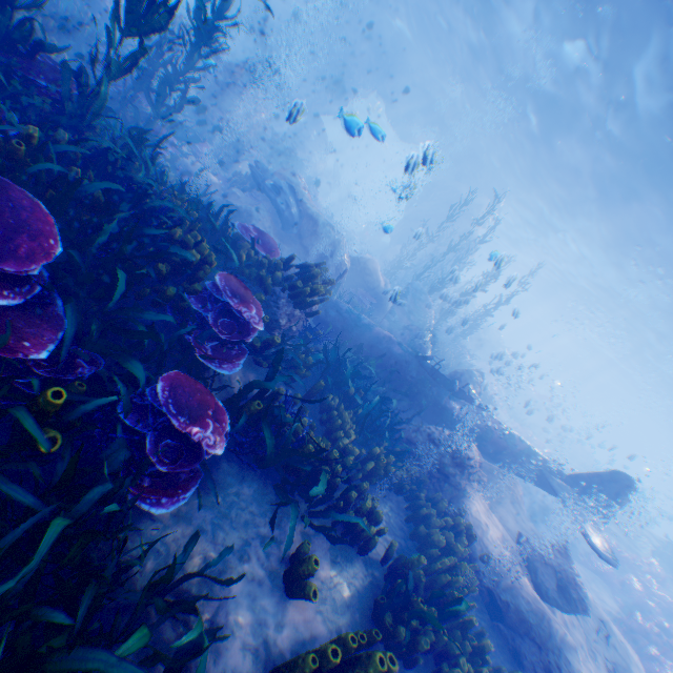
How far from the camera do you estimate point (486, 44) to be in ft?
55.6

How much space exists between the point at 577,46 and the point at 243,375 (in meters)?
17.2

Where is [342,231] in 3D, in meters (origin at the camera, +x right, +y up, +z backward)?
(0.48, 8.67, -27.89)

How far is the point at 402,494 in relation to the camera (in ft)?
23.0

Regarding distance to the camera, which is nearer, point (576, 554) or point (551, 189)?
point (576, 554)

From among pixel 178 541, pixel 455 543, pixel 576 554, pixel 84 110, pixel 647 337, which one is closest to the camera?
pixel 178 541

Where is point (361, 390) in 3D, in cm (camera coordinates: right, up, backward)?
(54, -119, -739)

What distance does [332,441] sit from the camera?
597cm

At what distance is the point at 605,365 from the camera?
170 ft

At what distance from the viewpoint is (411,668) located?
4.27 m

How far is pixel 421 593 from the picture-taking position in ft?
16.6

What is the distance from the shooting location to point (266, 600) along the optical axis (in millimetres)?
3523

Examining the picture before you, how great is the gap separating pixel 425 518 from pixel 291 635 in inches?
144

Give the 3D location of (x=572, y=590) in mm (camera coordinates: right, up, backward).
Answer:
(4977, -5354, -7094)

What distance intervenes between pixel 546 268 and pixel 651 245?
828 inches

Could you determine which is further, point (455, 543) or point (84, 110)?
point (455, 543)

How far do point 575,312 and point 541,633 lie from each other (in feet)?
150

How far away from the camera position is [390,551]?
16.8 feet

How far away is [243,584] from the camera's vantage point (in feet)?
11.4

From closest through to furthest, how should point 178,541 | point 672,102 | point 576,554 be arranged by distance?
1. point 178,541
2. point 672,102
3. point 576,554

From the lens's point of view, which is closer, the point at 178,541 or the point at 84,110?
the point at 178,541

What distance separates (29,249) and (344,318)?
7.88 meters

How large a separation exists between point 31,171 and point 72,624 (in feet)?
12.3
